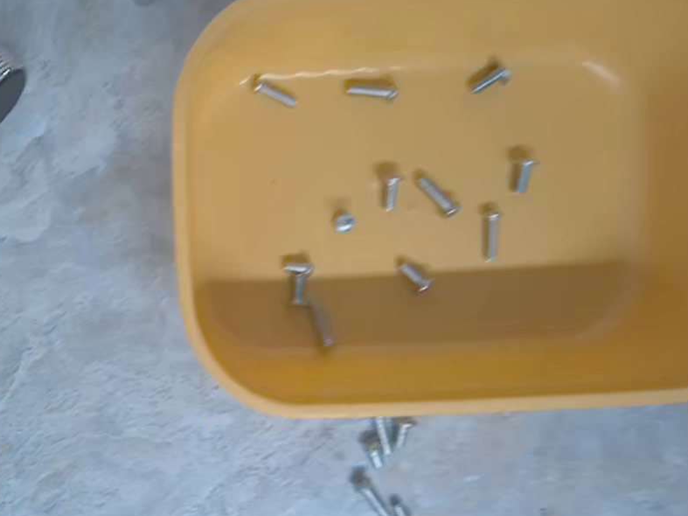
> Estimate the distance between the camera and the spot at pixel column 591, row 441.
14.0 inches
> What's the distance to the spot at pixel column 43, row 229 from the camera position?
10.4 inches
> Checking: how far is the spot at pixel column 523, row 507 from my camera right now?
13.5 inches
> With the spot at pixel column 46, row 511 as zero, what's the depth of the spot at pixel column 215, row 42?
-1.4 inches
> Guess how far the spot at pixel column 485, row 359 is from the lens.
12.6 inches
